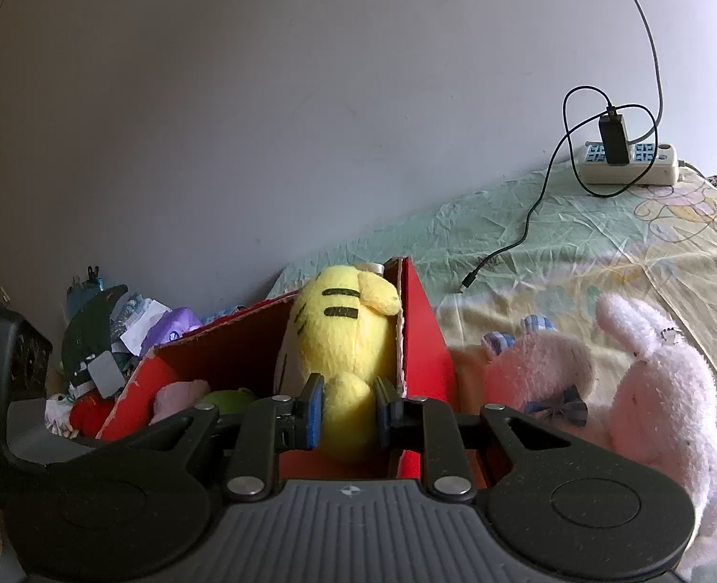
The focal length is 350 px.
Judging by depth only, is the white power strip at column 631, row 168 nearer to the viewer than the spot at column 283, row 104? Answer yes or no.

Yes

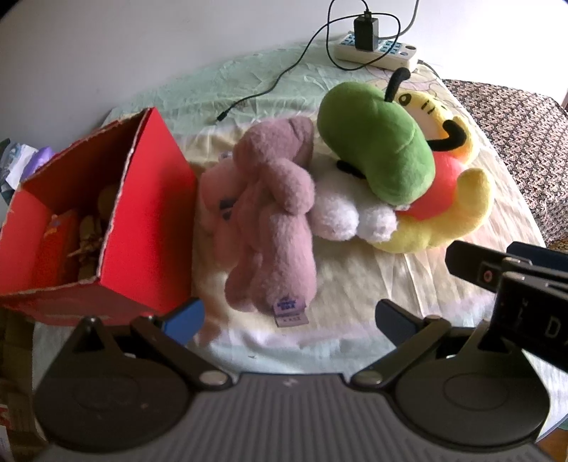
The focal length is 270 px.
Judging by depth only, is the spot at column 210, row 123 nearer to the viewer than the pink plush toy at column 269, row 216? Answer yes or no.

No

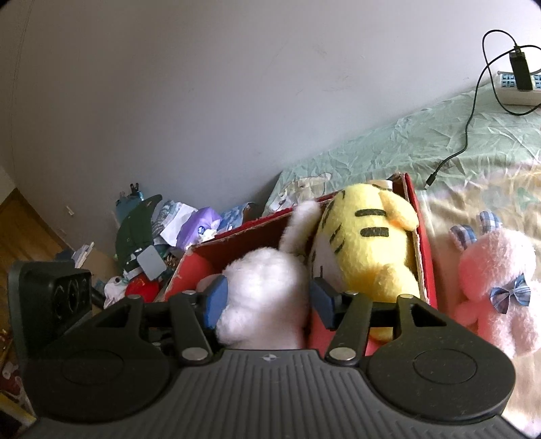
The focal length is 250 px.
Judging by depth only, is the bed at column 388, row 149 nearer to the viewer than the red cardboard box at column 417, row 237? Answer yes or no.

No

